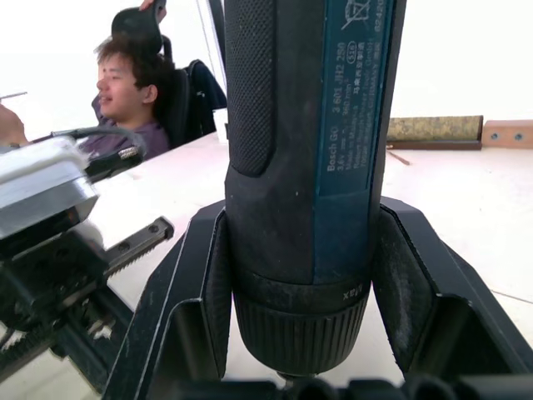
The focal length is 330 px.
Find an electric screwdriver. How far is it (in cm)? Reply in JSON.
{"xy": [311, 64], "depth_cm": 5.7}
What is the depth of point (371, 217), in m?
0.072
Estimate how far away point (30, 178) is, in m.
0.105
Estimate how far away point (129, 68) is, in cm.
89.8
